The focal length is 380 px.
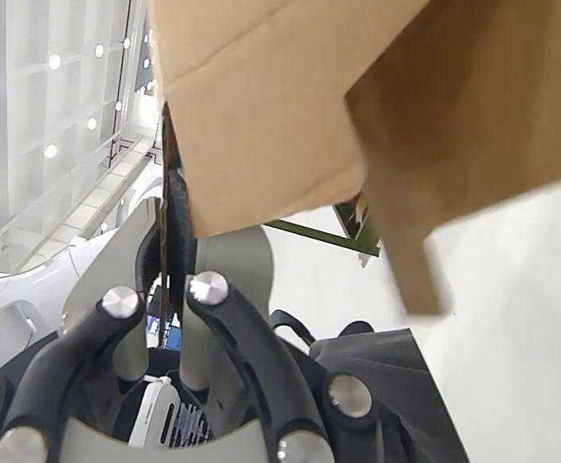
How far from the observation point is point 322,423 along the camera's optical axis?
0.07 m

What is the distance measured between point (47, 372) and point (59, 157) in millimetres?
5856

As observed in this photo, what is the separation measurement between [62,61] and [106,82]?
3.471 feet

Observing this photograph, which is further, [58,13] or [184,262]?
[58,13]

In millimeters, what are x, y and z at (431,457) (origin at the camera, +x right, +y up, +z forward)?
(211, -317, 606)

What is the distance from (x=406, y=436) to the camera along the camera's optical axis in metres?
0.62

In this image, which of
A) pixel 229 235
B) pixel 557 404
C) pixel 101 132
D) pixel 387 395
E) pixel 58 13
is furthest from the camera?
pixel 101 132

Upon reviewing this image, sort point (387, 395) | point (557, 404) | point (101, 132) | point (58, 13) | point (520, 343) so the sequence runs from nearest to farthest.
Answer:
point (557, 404)
point (520, 343)
point (387, 395)
point (58, 13)
point (101, 132)

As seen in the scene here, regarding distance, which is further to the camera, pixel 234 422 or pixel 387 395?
pixel 387 395

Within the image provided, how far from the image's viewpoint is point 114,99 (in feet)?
18.60

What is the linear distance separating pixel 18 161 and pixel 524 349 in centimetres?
527.8

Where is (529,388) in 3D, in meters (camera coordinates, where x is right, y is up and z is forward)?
(0.184, -0.116, 0.327)

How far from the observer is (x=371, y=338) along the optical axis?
2.137ft

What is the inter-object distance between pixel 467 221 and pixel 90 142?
6133mm

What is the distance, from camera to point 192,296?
0.08 meters

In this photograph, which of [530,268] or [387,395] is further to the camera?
[387,395]

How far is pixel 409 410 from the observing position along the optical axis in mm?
596

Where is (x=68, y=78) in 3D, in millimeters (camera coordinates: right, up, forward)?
(-2861, 2116, 4511)

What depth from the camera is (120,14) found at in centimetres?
514.2

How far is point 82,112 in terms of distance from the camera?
5.08 metres

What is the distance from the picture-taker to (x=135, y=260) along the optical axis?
0.306 ft

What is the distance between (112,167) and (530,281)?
6350mm

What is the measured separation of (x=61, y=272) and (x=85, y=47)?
5.56 m
